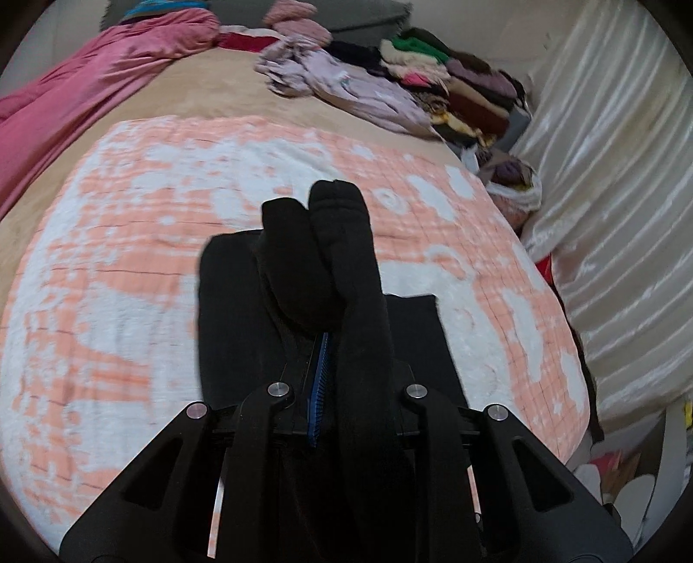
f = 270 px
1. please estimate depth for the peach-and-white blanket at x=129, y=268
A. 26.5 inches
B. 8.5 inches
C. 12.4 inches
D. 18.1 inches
B
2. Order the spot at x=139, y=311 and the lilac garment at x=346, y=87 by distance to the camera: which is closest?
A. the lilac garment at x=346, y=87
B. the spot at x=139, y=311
B
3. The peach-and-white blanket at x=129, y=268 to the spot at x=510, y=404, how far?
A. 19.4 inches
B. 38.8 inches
A
